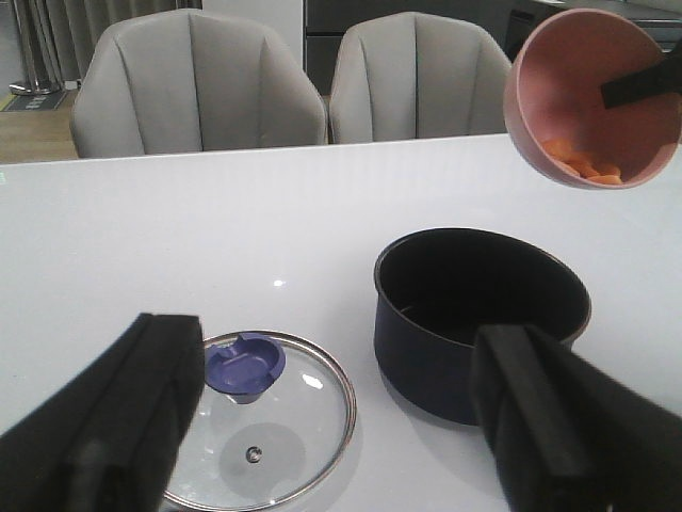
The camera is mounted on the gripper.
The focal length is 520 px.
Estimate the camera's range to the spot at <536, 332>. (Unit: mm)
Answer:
about 99 millimeters
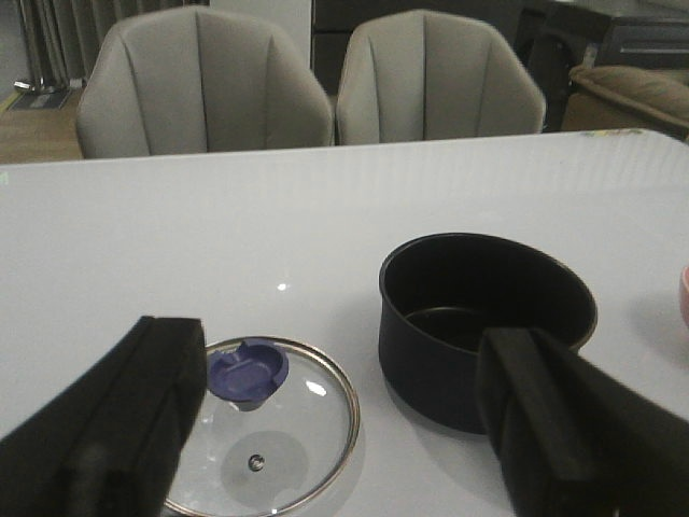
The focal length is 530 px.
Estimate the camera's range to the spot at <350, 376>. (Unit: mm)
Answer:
about 463 millimeters
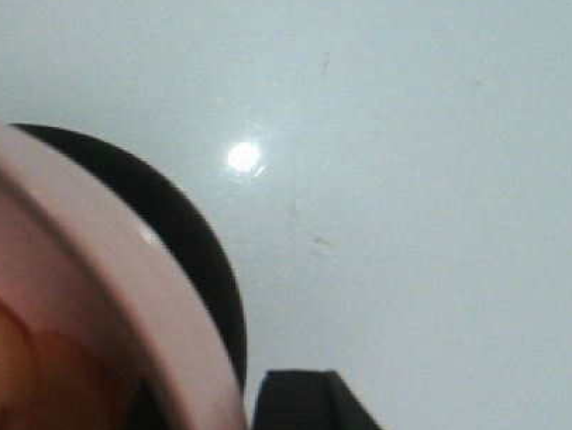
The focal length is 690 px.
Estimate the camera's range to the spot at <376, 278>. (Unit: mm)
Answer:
about 353 millimeters
